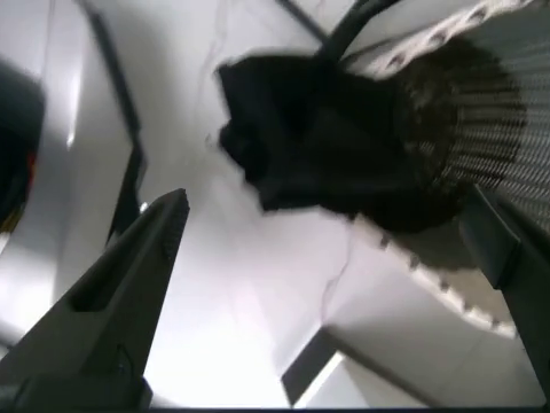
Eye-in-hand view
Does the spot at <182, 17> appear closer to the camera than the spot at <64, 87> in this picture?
no
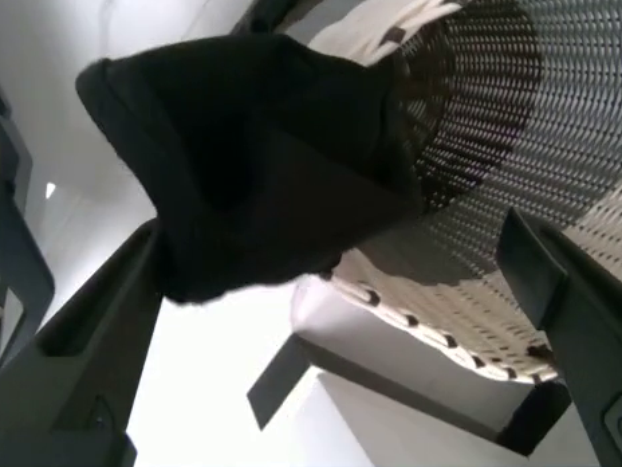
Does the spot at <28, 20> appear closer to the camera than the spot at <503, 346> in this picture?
no
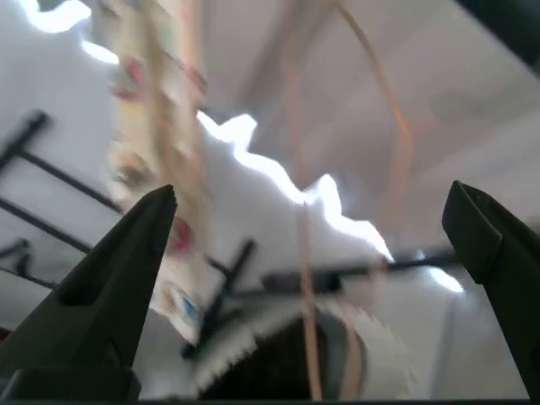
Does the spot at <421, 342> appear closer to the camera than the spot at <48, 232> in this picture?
no
